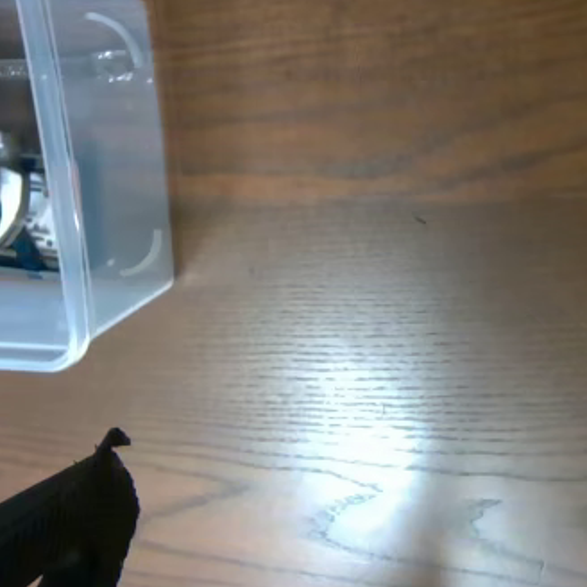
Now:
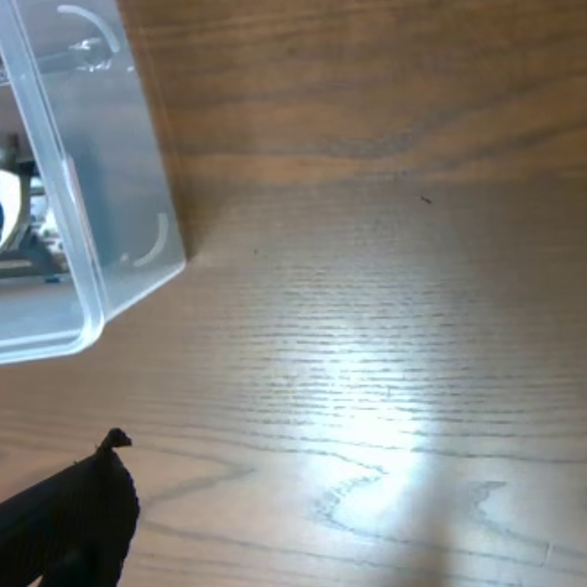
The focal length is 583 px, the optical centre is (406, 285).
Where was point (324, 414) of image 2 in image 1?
[319, 432]
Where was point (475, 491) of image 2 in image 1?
[469, 509]
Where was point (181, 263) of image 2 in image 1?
[169, 281]
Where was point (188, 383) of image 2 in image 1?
[184, 401]
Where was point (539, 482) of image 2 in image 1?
[533, 500]
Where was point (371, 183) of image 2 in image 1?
[367, 203]
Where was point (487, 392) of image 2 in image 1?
[482, 411]
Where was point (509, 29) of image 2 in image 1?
[502, 54]
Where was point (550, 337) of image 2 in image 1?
[543, 356]
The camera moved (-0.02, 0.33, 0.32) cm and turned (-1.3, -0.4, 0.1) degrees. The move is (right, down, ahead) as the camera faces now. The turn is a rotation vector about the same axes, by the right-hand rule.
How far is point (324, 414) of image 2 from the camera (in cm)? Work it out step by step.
In image 1: (319, 432)
Lens distortion: small
Without the rotation = (319, 432) rotated by (1.3, 0.4, -0.1) degrees = (324, 418)
Shift in y = 418 - 414 = 4 px, too small to triangulate
Depth ≈ 35.6 cm
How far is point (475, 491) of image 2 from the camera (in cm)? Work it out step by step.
In image 1: (469, 509)
Lens distortion: small
Without the rotation = (469, 509) rotated by (1.3, 0.4, -0.1) degrees = (473, 494)
Shift in y = 494 - 491 = 3 px, too small to triangulate
Depth ≈ 35.3 cm
